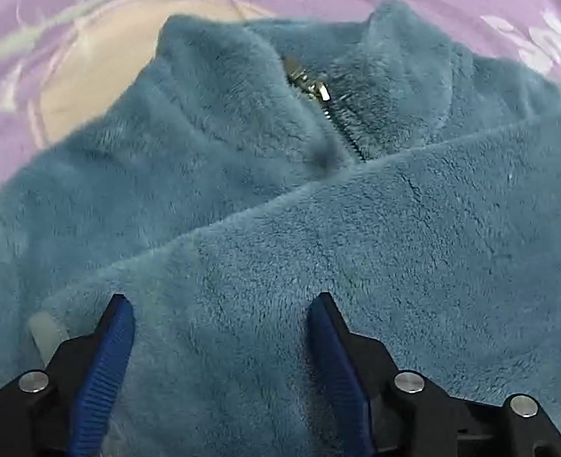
**How far apart are point (357, 297) and the blue fleece jacket near (288, 213) in real space, point to point? Use inches. Return JSON.**
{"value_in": 1.4}

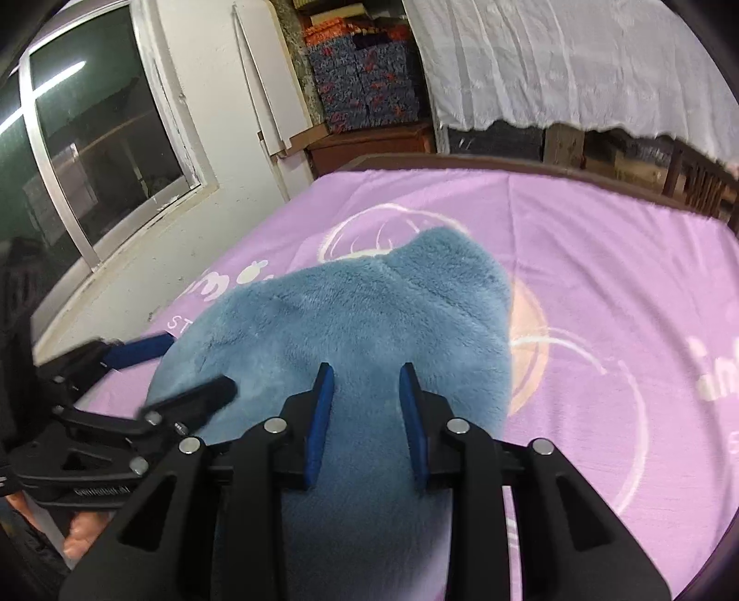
**How far apart are point (462, 511) and the purple blanket near (601, 278) in real space, point to point? Use inches. Return JSON.**
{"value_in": 10.4}

